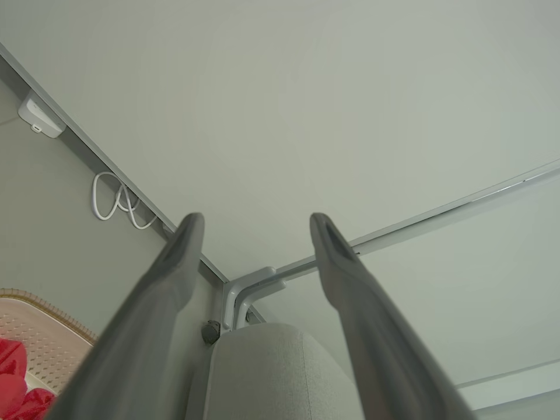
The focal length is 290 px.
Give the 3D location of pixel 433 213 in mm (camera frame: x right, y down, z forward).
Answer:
(436, 8, 819)

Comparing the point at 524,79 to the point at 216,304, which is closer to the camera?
the point at 524,79

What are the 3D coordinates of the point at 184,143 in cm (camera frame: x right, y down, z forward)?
(-22.6, -16.0, 66.4)

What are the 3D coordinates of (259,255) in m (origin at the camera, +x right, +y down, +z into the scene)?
(-0.062, 0.144, 0.899)

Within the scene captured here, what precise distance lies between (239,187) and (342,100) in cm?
32.8

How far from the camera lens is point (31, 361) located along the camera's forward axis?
1.326 ft

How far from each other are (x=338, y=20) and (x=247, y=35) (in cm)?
17.7

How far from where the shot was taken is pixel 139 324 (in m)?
0.07

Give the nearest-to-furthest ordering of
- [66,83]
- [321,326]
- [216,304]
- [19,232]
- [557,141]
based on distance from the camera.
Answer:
[19,232] < [66,83] < [557,141] < [216,304] < [321,326]

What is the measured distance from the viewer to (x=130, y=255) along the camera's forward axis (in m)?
0.73

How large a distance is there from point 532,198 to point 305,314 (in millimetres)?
800

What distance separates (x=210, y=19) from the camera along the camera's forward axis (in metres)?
0.52

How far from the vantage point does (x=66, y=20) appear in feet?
1.64

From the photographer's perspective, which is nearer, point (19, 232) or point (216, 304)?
point (19, 232)

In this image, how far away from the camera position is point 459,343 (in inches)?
48.92

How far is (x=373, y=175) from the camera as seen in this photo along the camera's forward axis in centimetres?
74.0

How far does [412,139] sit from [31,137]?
88.1 cm

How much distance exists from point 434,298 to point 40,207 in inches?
47.64

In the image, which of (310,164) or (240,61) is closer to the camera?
(240,61)

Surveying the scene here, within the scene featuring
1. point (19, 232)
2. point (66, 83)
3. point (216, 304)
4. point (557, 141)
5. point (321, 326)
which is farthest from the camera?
point (321, 326)

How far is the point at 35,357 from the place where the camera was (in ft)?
1.32

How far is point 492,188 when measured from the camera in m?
0.77

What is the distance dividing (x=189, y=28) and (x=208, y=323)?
780mm
